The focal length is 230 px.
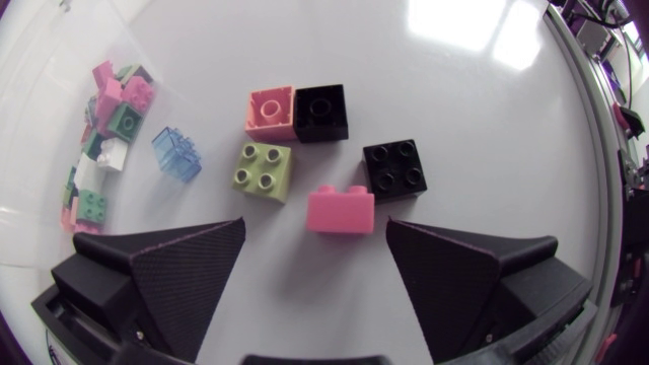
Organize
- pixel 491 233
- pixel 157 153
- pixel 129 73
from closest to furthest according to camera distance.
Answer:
pixel 491 233 < pixel 157 153 < pixel 129 73

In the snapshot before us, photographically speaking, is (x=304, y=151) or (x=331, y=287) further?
(x=304, y=151)

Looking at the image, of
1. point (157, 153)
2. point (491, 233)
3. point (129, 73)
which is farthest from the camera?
point (129, 73)

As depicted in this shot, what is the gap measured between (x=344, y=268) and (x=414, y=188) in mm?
62

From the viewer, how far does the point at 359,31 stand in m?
0.19

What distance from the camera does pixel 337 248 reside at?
0.13 metres

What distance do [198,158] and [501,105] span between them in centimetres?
25.1

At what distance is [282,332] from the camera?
11.7cm

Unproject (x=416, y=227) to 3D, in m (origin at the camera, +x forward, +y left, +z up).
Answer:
(0.080, -0.039, -0.024)

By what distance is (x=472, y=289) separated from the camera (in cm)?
4.4

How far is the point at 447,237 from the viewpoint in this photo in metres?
0.06

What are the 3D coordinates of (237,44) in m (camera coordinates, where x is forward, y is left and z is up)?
(0.208, 0.081, 0.127)

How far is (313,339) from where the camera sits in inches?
4.44

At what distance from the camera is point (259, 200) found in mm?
149

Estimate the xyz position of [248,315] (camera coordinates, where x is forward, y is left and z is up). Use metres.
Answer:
(0.123, 0.043, -0.099)

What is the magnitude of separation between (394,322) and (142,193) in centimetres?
22.7

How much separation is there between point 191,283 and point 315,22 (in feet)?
0.77

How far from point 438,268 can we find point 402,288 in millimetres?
69

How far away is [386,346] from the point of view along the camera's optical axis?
0.10 metres

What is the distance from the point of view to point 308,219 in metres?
0.11

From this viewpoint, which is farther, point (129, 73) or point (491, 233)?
point (129, 73)

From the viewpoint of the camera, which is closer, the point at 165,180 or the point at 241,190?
the point at 241,190

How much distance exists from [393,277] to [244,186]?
10.5 cm
